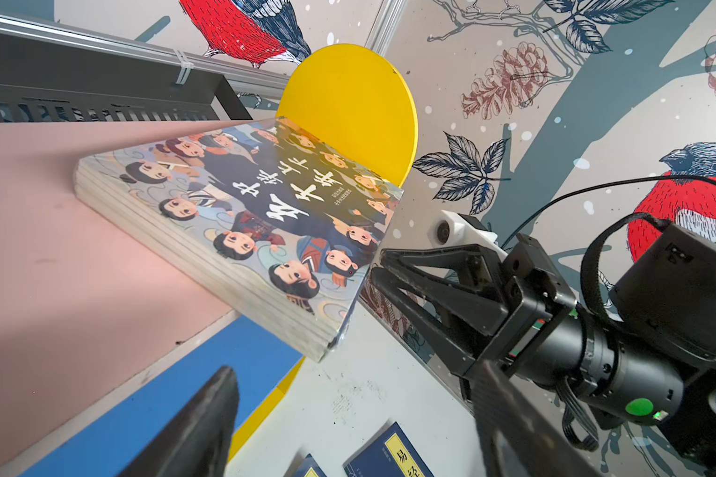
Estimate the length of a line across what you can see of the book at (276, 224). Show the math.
Physical size: about 17.8 cm
Edge pixels: (147, 144), (364, 279)
Size in the image = sqrt((364 - 147)^2 + (279 - 144)^2) = 256 px
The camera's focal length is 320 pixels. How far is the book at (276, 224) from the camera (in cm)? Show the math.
Depth = focal length * physical size / size in the image = 320 * 17.8 / 256 = 22.2 cm
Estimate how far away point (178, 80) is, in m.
0.437
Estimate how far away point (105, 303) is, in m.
0.148
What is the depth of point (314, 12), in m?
0.614
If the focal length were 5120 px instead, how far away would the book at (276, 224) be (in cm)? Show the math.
Depth = focal length * physical size / size in the image = 5120 * 17.8 / 256 = 356.0 cm
